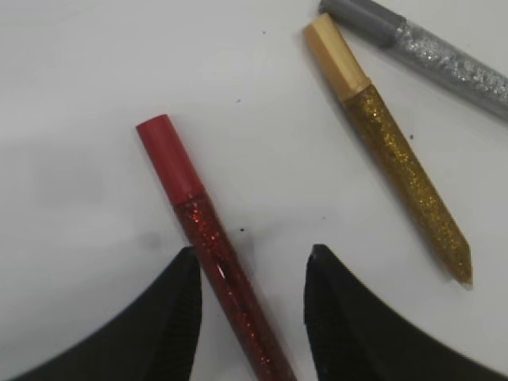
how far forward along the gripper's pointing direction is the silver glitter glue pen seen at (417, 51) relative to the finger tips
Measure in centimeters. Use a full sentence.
Along the tool axis, the silver glitter glue pen seen at (417, 51) sits beyond the tool tip by 6.0cm.
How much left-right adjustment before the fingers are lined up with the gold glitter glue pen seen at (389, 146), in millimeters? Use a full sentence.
The side-to-side move that centers the gripper on the gold glitter glue pen seen at (389, 146) is 56mm right.
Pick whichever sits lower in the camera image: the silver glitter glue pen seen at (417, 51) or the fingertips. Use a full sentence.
In the camera image, the fingertips appear lower than the silver glitter glue pen seen at (417, 51).
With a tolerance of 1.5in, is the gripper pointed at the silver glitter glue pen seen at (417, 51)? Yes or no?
No.
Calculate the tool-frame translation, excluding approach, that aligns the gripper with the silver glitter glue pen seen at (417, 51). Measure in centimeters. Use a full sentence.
The in-plane displacement from the gripper axis to the silver glitter glue pen seen at (417, 51) amounts to 6.7cm right and 5.3cm up.
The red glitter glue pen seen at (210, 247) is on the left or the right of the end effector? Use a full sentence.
To bring the tool in line with the red glitter glue pen seen at (210, 247), nudge it left.
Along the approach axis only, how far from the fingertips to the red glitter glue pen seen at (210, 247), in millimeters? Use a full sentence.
Along the gripper's pointing direction, the red glitter glue pen seen at (210, 247) lies ahead of the fingertips by 20mm.
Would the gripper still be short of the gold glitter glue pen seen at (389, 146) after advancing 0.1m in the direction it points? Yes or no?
No.
